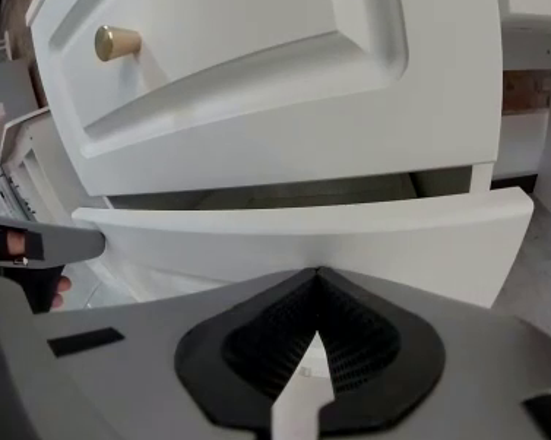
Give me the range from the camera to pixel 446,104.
Depth: 7.0 centimeters.
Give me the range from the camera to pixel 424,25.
Depth: 5.2 centimeters.
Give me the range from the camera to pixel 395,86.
Depth: 7.4 centimeters.
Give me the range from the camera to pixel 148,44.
Depth: 9.9 centimeters.
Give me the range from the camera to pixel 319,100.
Depth: 9.0 centimeters.
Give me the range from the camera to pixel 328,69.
Depth: 8.1 centimeters.
